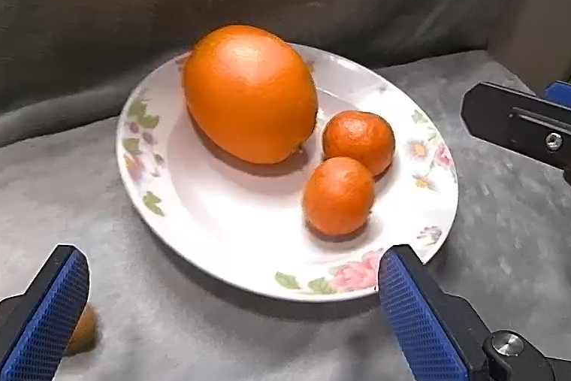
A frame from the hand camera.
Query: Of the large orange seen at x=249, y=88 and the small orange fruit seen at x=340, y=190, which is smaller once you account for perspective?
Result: The small orange fruit.
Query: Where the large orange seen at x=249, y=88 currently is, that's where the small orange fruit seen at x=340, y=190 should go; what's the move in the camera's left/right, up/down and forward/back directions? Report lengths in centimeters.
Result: 4.2 cm to the left, 4.8 cm up, 1.0 cm forward.
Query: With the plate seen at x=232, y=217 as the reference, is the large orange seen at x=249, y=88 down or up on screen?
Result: Up.
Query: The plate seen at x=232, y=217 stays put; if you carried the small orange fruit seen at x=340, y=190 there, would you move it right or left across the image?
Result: Left.
